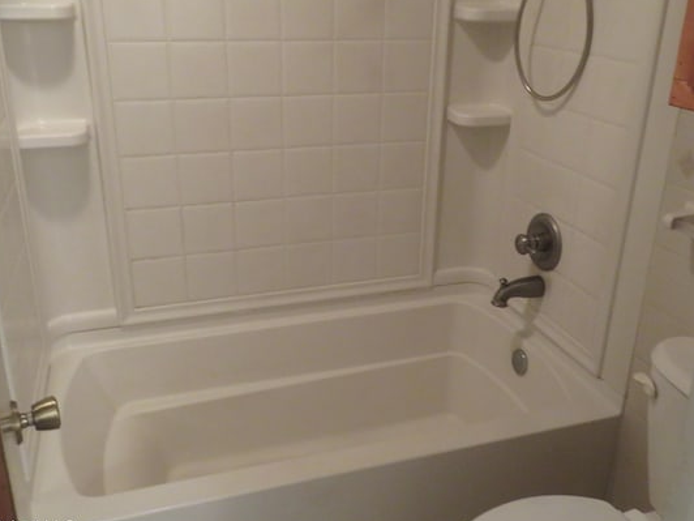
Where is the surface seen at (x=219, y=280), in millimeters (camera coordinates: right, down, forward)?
(-373, 57, 1988)

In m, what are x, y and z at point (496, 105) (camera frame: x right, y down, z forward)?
(0.46, -0.47, 2.03)

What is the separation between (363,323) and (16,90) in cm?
116

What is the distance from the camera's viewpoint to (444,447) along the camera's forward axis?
1499 millimetres

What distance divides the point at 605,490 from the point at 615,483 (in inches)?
1.6

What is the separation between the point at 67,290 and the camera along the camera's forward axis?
6.24 feet

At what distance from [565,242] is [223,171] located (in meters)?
0.95

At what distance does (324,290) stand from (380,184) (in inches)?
14.7

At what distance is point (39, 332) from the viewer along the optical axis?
1.71 m

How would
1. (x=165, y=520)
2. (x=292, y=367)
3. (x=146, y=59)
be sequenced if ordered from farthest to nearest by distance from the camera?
(x=292, y=367) > (x=146, y=59) > (x=165, y=520)

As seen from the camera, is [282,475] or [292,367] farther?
[292,367]

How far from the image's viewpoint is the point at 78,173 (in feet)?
5.89

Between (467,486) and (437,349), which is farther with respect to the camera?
(437,349)

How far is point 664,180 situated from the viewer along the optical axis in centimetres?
143

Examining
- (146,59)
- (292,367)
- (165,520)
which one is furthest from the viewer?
(292,367)

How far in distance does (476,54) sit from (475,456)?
115 centimetres

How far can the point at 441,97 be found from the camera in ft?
6.49

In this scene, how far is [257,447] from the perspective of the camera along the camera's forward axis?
2052mm

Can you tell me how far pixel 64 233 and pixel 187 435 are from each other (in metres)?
0.68

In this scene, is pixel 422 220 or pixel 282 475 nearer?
pixel 282 475

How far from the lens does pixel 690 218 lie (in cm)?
136

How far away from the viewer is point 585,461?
1659mm

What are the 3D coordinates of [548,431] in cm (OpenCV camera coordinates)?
(47, 40, 158)
